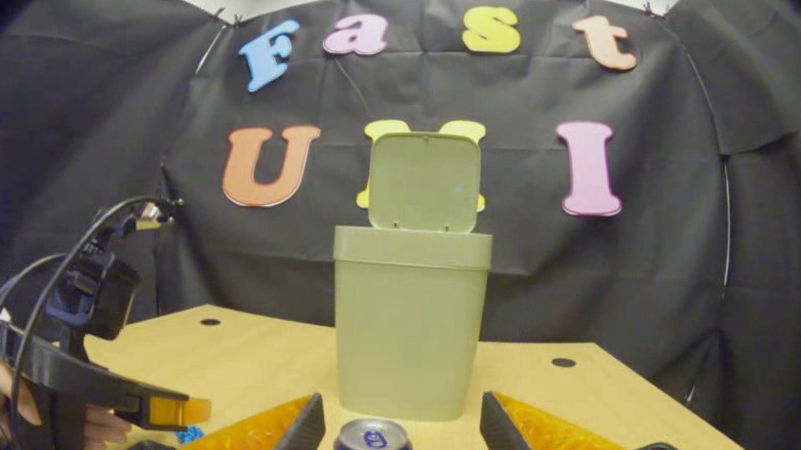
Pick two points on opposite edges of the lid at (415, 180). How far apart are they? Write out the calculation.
Physical size ~ 18.8 cm
Edge pixels: (370, 178), (478, 184)
Apparent size = sqrt((478 - 370)**2 + (184 - 178)**2) = 108 px
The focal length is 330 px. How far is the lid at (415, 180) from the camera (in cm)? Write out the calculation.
Distance from the camera = focal length * physical size / apparent size = 330 * 18.8 / 108 = 57.4 cm
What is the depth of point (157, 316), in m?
0.861
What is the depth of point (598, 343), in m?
0.759
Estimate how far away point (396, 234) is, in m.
0.379
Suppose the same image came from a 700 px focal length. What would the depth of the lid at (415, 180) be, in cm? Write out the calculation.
Distance from the camera = focal length * physical size / apparent size = 700 * 18.8 / 108 = 121.9 cm
